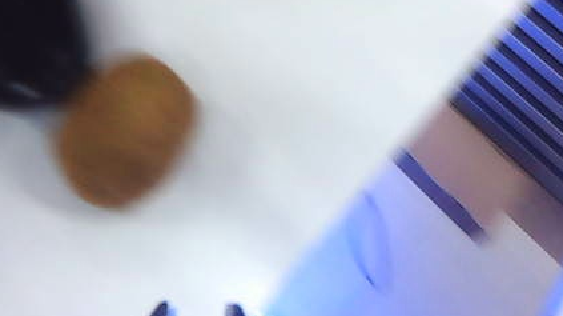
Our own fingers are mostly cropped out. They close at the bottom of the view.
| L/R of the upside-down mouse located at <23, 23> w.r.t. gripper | left |
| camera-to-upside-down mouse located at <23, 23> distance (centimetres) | 27.9 |
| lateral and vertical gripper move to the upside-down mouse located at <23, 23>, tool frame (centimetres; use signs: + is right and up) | -10.1, -3.7 |
